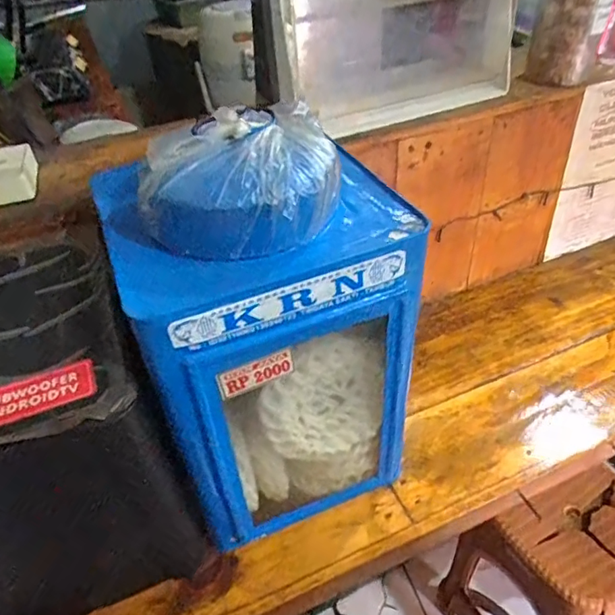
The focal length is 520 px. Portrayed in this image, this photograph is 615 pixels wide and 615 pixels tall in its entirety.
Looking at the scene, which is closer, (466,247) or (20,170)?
(20,170)

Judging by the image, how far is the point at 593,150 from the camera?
77.7 centimetres

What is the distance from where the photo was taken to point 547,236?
0.870m

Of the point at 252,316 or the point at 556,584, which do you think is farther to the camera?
the point at 556,584

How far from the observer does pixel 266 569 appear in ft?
1.787

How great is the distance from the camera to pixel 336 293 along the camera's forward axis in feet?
1.262

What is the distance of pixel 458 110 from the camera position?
66.5 centimetres

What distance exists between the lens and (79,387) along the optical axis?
14.52 inches

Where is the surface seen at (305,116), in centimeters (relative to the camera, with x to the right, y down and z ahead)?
(-0.1, -15.0, 40.7)

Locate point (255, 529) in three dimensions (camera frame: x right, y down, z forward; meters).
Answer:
(-0.054, 0.233, 0.543)

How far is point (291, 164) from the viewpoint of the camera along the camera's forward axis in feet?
1.224

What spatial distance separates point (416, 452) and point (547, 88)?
0.509 metres

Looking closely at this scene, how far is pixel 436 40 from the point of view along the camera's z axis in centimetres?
62.1

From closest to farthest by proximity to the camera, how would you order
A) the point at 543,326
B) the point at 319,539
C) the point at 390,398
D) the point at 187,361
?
the point at 187,361, the point at 390,398, the point at 319,539, the point at 543,326

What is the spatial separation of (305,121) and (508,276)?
1.932 ft

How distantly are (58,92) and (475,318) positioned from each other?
1489 mm

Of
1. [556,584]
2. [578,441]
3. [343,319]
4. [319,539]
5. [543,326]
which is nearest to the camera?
[343,319]

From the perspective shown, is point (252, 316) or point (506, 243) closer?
point (252, 316)

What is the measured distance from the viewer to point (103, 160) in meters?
0.601

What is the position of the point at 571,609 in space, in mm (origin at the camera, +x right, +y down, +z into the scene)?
(438, 501, 860)

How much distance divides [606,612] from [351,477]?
2.022 feet

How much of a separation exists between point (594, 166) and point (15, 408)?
0.838 metres

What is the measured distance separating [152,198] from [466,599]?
1.194 metres
